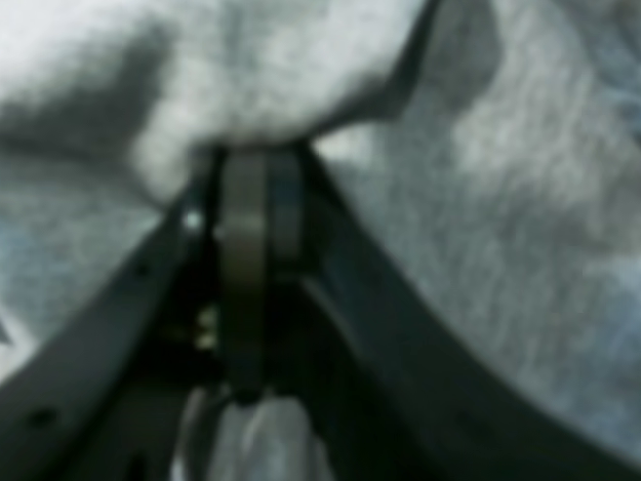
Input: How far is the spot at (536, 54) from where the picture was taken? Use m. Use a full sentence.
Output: Measured from the camera, the spot at (536, 54) is 0.114 m away.
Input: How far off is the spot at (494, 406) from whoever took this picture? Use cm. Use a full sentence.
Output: The estimated depth of the spot at (494, 406) from the camera is 6.4 cm.
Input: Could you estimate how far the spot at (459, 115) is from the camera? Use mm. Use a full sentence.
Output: Measured from the camera, the spot at (459, 115) is 115 mm away.
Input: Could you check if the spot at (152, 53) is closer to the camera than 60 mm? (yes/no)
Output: no
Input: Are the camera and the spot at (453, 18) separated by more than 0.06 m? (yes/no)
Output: yes
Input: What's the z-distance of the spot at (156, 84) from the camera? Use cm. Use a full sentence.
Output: The spot at (156, 84) has a depth from the camera of 11.3 cm.
